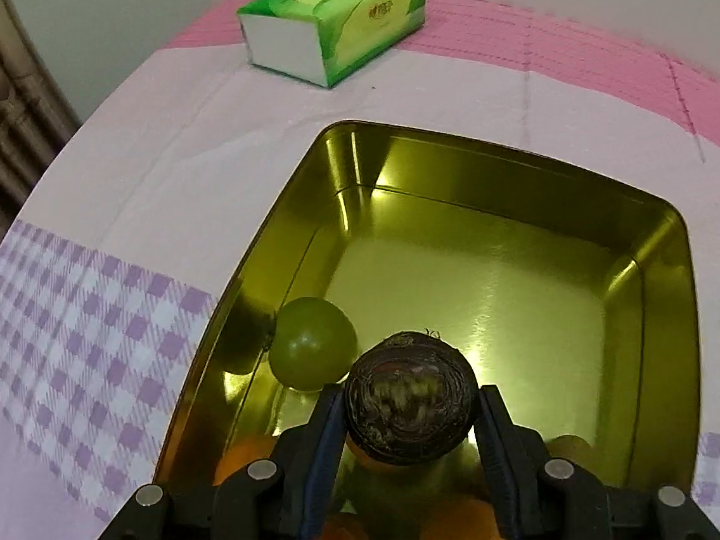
Q1. Moving the gold tray at <556, 272> away from the photo's centre by pulling: which side is the puller on, right or left?
[a] left
[b] right
A1. b

Q2. Is the gold tray at <556, 272> most distant from the left or right edge of the photo?
[a] right
[b] left
A2. b

